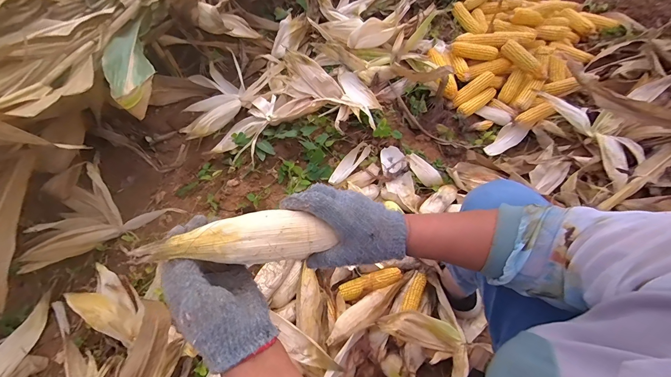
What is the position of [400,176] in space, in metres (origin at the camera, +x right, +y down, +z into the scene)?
(0.201, -0.037, 0.941)

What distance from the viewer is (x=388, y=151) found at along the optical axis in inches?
38.33

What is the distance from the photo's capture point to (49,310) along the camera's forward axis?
2.540 ft

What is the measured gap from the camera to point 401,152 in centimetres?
96.3

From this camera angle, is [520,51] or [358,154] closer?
[358,154]

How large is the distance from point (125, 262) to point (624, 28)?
79.26 inches

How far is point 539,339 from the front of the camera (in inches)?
12.17

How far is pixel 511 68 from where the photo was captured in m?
1.16

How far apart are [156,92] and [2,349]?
2.745 feet

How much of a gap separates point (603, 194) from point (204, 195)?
1163 millimetres

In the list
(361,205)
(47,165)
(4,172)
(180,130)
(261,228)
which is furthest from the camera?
(180,130)

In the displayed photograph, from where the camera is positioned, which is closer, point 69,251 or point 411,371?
point 411,371

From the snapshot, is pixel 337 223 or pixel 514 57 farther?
pixel 514 57

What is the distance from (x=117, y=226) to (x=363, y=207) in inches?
33.36

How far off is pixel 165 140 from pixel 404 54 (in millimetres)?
927

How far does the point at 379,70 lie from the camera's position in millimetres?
1095

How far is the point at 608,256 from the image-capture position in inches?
10.66

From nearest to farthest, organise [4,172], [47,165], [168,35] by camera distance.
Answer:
[4,172] < [47,165] < [168,35]

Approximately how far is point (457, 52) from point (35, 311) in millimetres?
1531

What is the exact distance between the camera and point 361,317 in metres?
0.75

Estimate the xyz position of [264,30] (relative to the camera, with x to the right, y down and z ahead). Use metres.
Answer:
(-0.296, -0.662, 1.265)

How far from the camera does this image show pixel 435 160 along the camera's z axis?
1.04 metres

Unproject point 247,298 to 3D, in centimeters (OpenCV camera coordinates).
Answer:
(-9.7, 12.1, 33.2)
